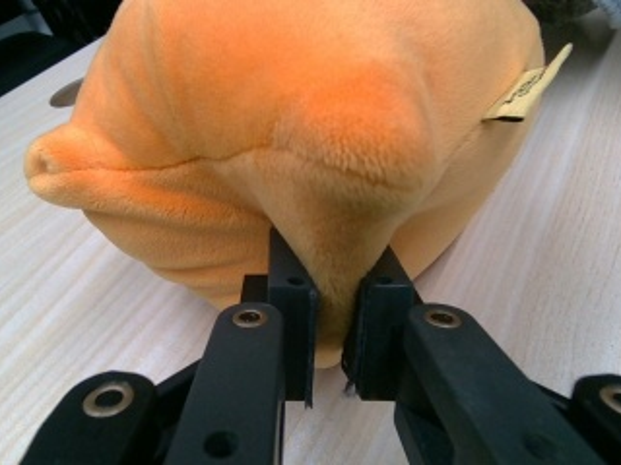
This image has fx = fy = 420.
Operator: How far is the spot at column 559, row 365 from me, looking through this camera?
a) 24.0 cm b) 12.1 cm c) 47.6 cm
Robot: b) 12.1 cm
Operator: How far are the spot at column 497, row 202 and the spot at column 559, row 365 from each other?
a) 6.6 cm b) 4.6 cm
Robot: a) 6.6 cm
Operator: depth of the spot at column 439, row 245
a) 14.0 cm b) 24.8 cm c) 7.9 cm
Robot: a) 14.0 cm
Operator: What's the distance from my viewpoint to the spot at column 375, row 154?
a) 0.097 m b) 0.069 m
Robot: b) 0.069 m
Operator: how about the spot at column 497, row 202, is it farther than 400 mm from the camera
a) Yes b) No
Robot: b) No
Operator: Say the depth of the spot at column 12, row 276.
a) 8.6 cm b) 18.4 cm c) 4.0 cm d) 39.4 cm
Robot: b) 18.4 cm
